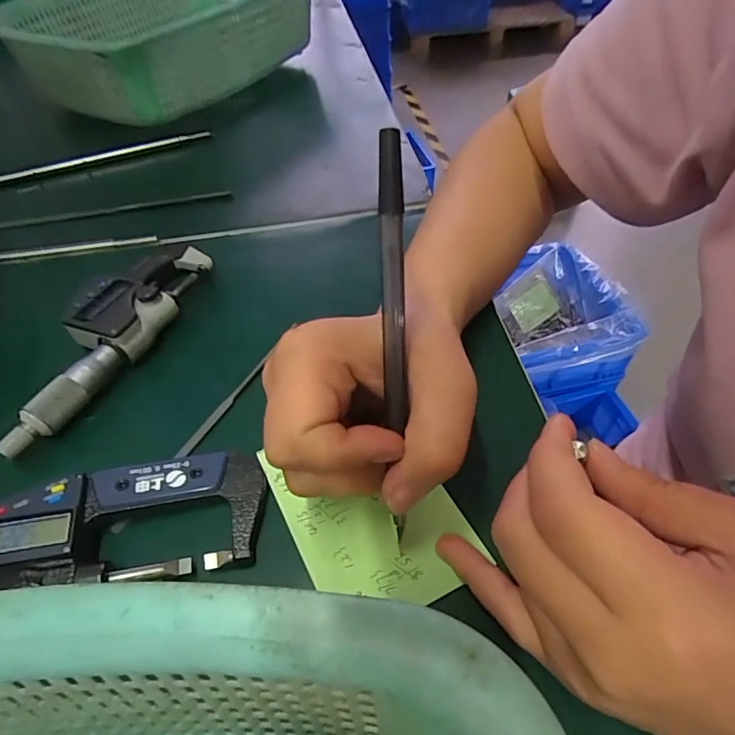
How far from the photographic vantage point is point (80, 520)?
199 millimetres

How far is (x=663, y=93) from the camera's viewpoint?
0.21 metres

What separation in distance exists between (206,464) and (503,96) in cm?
247.1

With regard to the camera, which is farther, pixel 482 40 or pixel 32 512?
pixel 482 40

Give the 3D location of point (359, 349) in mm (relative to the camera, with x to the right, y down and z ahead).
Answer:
(-2, -5, 176)

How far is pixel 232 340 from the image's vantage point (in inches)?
12.36

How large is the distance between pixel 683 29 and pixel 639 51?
0.02 meters

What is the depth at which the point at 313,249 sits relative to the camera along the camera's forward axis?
1.156 ft

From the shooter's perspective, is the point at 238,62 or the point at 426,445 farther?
the point at 238,62

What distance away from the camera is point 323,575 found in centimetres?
19.5

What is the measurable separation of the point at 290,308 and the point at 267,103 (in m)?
0.30

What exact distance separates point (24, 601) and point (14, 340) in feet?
0.89

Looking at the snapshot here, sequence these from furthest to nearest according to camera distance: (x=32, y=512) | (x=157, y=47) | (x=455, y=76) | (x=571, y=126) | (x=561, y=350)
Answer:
(x=455, y=76), (x=561, y=350), (x=157, y=47), (x=571, y=126), (x=32, y=512)

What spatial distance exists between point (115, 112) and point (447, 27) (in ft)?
8.00

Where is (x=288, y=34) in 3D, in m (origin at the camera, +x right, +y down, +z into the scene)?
(-0.079, -0.332, 0.541)

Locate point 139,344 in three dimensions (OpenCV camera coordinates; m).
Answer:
(-0.120, -0.011, 0.270)

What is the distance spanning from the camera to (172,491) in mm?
210

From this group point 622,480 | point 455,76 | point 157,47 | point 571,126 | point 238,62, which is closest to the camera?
point 622,480

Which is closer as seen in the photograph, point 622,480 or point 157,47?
point 622,480

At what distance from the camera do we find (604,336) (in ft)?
2.78

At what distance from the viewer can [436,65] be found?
2407mm

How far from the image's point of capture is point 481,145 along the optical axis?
0.32m

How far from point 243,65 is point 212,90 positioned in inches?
1.84
